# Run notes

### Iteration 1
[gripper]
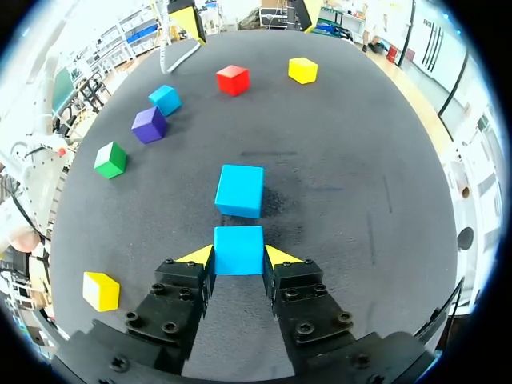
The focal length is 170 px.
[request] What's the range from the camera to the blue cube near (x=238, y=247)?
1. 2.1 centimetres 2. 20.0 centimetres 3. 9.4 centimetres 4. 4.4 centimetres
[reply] 3

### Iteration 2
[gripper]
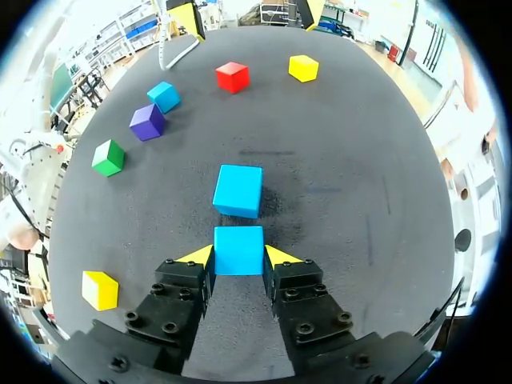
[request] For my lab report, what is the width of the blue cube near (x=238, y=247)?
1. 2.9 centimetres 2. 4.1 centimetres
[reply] 1
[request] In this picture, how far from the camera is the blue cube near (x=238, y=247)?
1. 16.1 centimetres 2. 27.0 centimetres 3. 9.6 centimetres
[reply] 3
